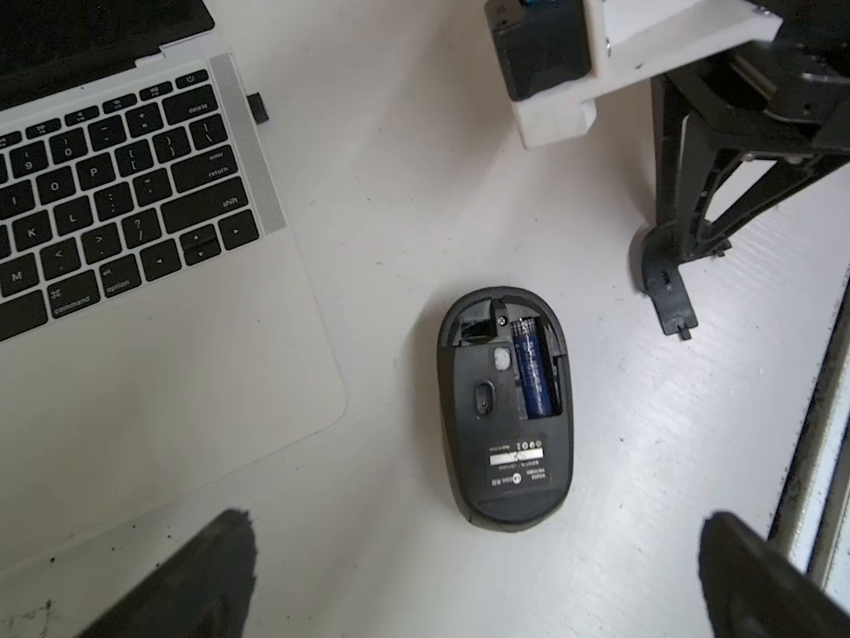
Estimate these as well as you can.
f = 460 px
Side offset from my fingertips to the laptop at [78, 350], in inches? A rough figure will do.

About 7 inches left.

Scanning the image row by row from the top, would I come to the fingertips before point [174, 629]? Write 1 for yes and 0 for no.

1.

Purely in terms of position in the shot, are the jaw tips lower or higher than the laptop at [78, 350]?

The jaw tips are lower in the shot.

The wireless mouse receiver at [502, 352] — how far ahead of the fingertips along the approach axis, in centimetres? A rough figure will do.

Approximately 10 centimetres.

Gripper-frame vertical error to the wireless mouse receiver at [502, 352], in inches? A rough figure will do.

It's 1 inch down in the gripper's frame.

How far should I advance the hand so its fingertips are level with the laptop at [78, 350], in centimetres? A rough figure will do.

Approximately 11 centimetres.

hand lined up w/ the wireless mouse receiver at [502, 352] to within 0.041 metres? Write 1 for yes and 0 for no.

1

